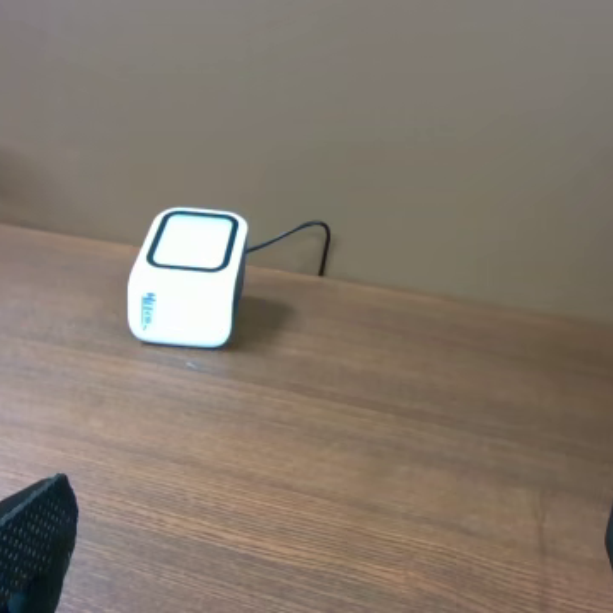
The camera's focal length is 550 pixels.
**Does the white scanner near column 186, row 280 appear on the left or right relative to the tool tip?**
Should be left.

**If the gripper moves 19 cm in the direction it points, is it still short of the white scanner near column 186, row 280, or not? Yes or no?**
Yes.

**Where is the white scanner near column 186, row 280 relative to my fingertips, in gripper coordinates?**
You'd move 13.3 cm to the left, 10.3 cm down and 35.8 cm forward.

